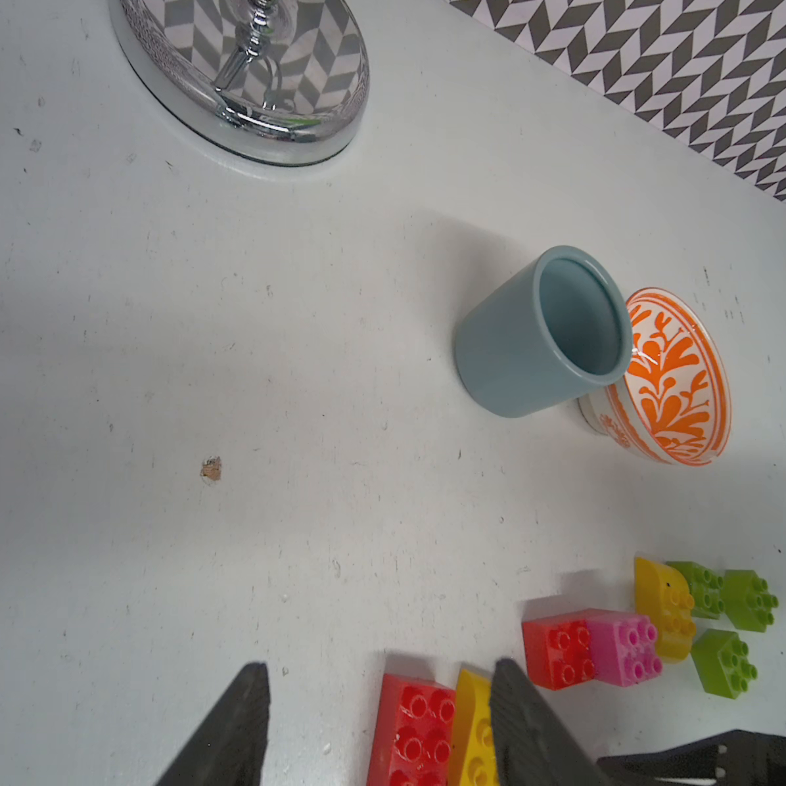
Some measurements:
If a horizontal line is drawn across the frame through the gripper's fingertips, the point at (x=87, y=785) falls below it.
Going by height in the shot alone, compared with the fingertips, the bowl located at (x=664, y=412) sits higher.
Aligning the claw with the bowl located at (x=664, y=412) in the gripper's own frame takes 9 inches to the right and 2 inches down.
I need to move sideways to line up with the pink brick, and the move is 6 inches to the right.
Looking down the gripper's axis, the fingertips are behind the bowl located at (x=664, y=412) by 10 inches.
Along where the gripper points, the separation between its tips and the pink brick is 4 inches.
